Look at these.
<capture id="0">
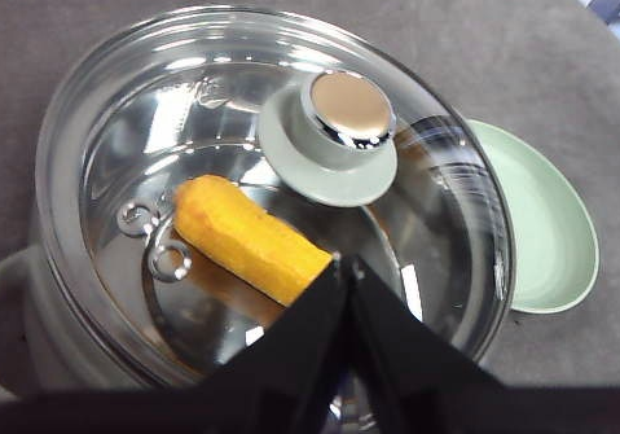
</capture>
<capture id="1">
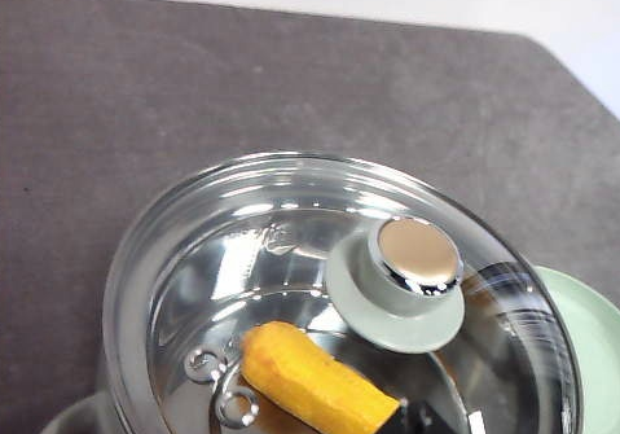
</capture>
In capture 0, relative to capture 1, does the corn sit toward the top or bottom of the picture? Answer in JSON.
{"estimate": "top"}

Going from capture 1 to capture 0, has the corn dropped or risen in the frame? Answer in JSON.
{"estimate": "risen"}

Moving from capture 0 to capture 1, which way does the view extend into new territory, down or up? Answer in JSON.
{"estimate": "up"}

